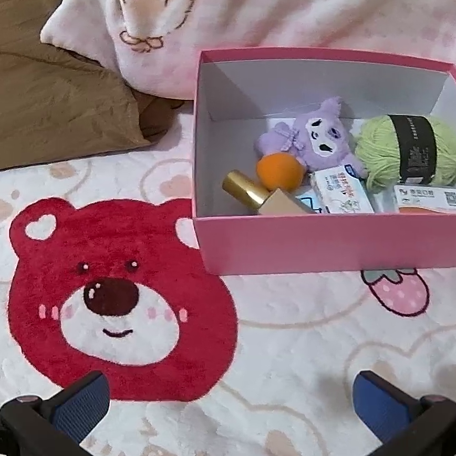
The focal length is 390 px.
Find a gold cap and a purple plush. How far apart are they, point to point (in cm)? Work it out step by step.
Gold cap: at (239, 186), depth: about 36.2 cm
Purple plush: at (318, 138), depth: about 38.5 cm
Gap in the image plane: about 10.4 cm
Depth gap = 38.5 - 36.2 = 2.3 cm
Total distance = sqrt(gap in the image plane^2 + depth gap^2) = sqrt(10.4^2 + 2.3^2) = 10.7 cm
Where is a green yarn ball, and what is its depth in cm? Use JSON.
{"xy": [376, 147], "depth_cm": 35.9}
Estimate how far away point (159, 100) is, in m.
0.43
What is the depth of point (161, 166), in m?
0.42
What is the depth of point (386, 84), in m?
0.38
